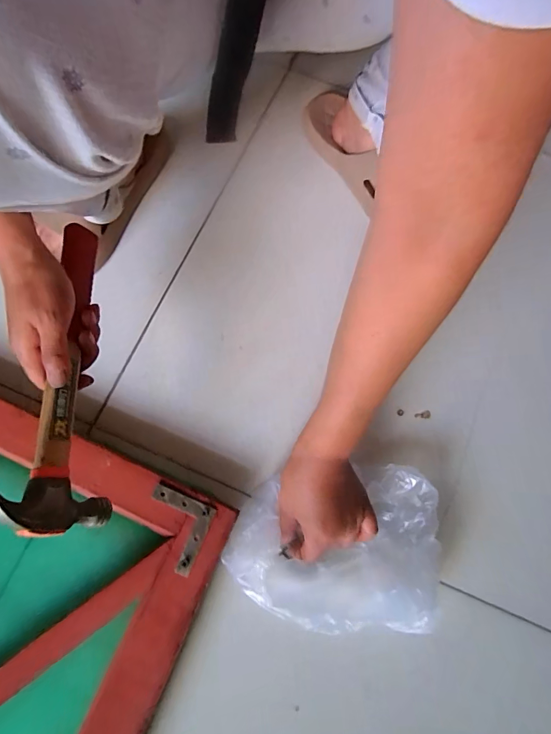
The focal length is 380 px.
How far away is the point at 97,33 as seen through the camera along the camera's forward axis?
15.4 cm

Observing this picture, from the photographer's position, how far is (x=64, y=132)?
0.532ft

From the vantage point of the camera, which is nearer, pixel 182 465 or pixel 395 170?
pixel 395 170

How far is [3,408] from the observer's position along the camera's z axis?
420 mm

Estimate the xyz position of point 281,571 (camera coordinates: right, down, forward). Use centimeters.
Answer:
(0.7, 21.5, 39.4)

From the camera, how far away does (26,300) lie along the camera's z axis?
30.9 centimetres

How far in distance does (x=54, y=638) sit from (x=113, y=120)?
1.419 ft

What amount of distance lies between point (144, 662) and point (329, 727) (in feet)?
0.634

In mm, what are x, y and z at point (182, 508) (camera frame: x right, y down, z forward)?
(-96, 146, 387)

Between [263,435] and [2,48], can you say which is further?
[263,435]

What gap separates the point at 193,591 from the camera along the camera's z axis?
1.195ft

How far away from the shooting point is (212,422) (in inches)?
17.30

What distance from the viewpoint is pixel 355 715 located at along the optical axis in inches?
14.55

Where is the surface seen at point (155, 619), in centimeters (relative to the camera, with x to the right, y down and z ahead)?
(-11.3, 23.9, 35.6)

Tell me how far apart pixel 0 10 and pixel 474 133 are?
0.194 metres

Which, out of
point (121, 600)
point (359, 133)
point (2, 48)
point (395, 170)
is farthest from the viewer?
point (359, 133)

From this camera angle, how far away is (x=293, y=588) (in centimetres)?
38.4

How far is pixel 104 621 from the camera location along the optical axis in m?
0.363

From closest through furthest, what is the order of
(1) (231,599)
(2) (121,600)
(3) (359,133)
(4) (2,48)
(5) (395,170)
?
(4) (2,48), (5) (395,170), (2) (121,600), (1) (231,599), (3) (359,133)

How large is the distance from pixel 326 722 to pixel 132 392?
396 mm

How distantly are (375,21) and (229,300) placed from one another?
0.306 meters

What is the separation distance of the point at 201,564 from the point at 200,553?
10 millimetres
